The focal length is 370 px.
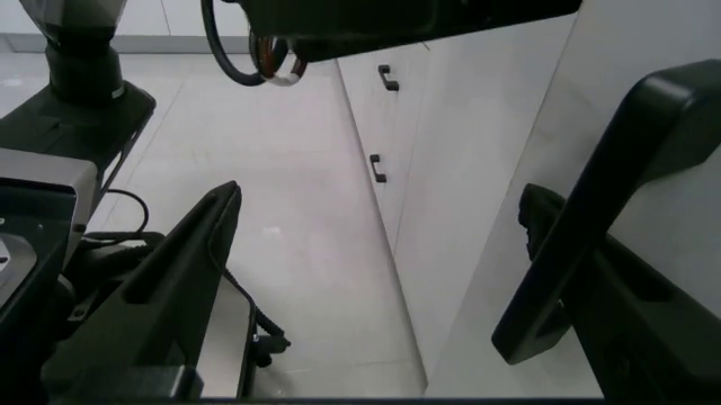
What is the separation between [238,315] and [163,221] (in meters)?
0.600

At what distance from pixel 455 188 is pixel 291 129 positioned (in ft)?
3.417

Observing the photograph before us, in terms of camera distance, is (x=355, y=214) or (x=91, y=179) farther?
(x=355, y=214)

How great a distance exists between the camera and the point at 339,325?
779 millimetres

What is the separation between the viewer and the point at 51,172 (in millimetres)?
421

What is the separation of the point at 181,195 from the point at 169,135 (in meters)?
0.390

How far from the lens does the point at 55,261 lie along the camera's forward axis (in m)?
0.390

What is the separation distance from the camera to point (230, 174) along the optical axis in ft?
3.876

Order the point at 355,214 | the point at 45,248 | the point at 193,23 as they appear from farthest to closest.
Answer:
the point at 193,23 > the point at 355,214 > the point at 45,248

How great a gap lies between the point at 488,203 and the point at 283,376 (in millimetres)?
533

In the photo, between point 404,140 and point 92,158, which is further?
point 404,140

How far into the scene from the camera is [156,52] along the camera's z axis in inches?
76.30

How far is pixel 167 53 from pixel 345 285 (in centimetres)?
184.7

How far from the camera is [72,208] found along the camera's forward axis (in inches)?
16.48

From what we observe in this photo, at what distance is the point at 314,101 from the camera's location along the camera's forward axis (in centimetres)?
158.2

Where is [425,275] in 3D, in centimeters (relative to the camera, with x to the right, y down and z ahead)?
(11.4, 11.8, 59.8)

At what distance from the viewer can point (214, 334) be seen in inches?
20.54

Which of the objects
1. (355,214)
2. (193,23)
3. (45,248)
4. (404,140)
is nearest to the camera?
(45,248)

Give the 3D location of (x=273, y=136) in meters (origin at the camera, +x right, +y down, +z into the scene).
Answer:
(-0.301, -0.244, 1.357)

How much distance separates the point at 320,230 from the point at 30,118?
63.7 centimetres

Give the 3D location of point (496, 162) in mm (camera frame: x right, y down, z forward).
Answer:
(137, -39, 354)

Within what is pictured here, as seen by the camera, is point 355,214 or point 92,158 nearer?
point 92,158

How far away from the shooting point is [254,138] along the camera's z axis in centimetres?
135.0
